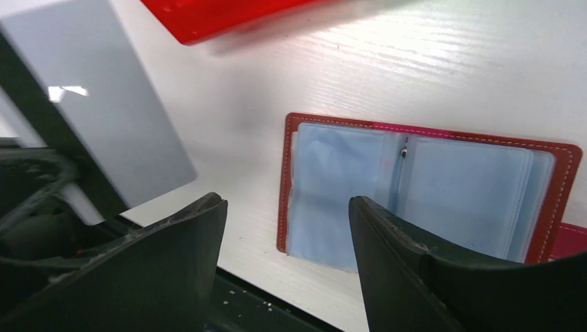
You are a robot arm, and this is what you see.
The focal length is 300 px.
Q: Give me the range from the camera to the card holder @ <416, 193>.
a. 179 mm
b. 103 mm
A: a
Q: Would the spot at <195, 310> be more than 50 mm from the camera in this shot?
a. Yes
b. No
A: a
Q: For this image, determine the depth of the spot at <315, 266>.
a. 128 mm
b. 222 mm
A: b
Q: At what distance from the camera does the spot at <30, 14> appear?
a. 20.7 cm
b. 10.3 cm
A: b
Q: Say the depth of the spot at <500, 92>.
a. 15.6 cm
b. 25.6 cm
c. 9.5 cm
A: a
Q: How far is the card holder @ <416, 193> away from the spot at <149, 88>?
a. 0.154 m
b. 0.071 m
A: a
